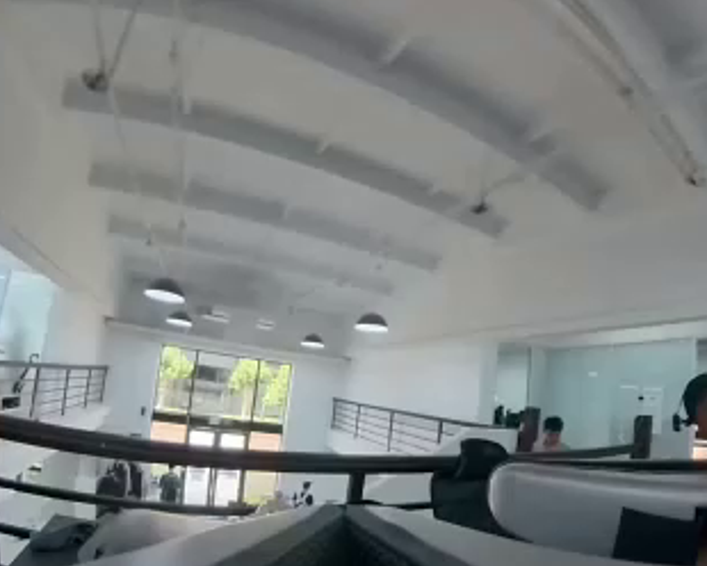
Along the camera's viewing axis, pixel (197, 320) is 6.7 meters out.
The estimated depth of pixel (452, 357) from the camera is 5.4 meters.
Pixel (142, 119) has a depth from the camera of 3.0 meters.
